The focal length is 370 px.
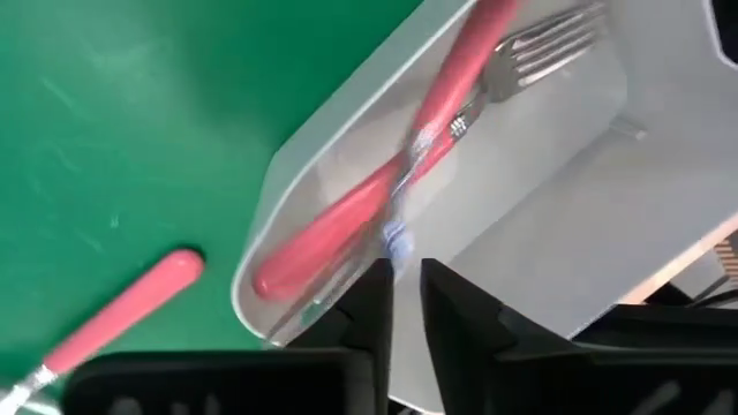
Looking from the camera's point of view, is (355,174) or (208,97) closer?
(208,97)

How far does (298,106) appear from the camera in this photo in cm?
17.0

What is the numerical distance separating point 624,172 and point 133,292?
0.259m

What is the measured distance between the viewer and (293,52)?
0.159 metres

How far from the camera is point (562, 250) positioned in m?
0.191

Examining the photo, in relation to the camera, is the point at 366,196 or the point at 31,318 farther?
the point at 31,318

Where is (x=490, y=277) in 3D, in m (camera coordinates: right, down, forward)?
(0.065, 0.036, 0.207)

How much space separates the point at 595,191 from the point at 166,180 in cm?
21.6

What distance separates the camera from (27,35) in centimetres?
13.5

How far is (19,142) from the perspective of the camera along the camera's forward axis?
0.149 metres

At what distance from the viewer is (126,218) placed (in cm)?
17.4

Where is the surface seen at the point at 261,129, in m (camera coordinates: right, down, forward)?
(-0.051, -0.037, 0.170)

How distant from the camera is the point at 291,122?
17.2 centimetres

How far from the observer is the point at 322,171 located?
0.585ft

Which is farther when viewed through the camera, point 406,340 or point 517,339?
point 406,340

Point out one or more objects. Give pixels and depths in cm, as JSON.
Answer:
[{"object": "red fork", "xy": [360, 210], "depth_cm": 13.7}]

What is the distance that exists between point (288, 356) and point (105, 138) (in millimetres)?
167

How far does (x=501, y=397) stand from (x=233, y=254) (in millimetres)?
168
